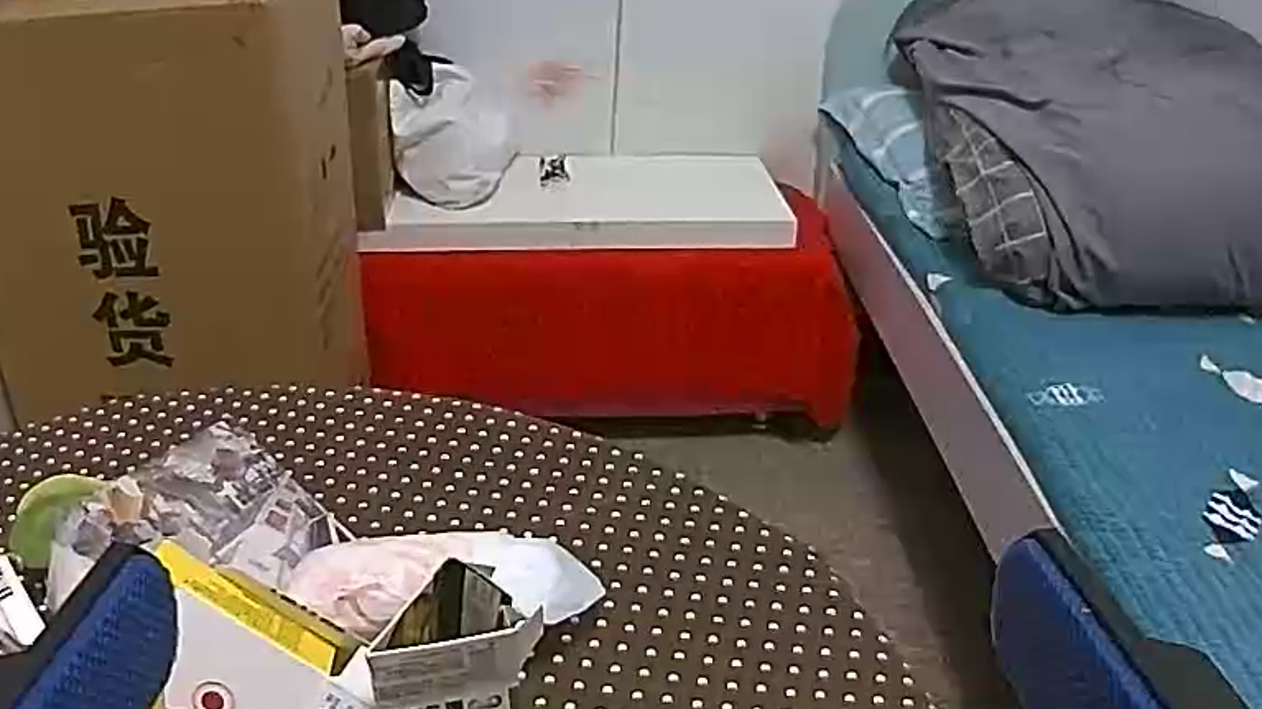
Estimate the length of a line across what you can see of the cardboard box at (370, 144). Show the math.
Real size ~ 24.3 cm
Edge pixels: (366, 68), (375, 229)
Size in the image = sqrt((375 - 366)**2 + (229 - 68)**2) = 161 px
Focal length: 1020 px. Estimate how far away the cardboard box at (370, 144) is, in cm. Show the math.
Distance from the camera = focal length * real size / size in the image = 1020 * 24.3 / 161 = 154.0 cm
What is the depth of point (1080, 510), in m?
0.884
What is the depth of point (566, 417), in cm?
169.0
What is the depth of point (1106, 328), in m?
1.191
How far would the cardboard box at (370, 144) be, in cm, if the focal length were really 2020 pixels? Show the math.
Distance from the camera = focal length * real size / size in the image = 2020 * 24.3 / 161 = 304.9 cm
